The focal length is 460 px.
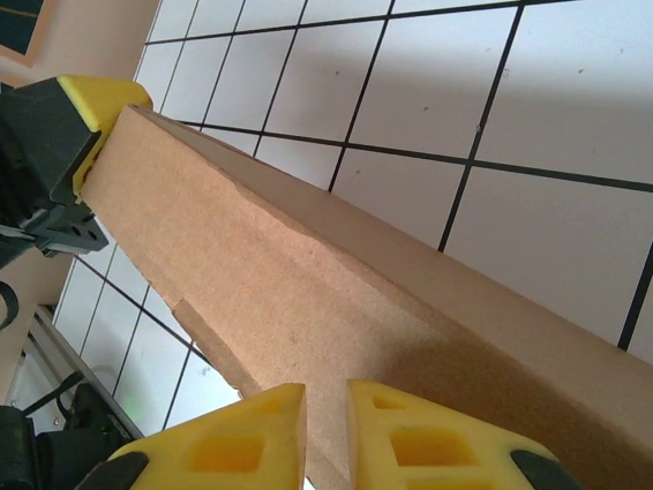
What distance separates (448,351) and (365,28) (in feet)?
1.030

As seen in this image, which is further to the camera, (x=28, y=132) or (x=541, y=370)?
(x=28, y=132)

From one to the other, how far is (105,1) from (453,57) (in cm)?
53.0

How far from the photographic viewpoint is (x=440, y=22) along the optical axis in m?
0.303

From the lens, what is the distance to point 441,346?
0.315 feet

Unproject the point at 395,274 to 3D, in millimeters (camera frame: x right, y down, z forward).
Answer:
(17, 7, 114)

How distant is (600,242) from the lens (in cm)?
21.9

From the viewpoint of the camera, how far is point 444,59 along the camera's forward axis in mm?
295

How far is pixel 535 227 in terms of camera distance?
0.239 meters

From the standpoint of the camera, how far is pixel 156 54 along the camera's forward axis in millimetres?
571

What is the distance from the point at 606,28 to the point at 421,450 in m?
0.255

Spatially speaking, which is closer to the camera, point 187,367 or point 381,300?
point 381,300

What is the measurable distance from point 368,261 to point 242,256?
4.0 cm

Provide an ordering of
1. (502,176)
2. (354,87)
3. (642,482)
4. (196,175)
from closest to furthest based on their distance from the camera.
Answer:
1. (642,482)
2. (196,175)
3. (502,176)
4. (354,87)

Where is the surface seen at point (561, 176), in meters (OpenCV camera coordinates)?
(0.121, -0.035, 0.236)

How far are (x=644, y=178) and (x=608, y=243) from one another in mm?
34

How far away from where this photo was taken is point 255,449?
0.071 m

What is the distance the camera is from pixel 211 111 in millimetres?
461

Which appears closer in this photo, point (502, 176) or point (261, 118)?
point (502, 176)

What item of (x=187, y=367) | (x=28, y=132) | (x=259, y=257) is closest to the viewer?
(x=259, y=257)

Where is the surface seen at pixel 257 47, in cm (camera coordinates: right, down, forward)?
(-6.6, -18.9, 43.1)

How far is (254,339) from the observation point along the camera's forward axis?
0.124 metres

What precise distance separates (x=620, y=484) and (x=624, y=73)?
0.721 feet
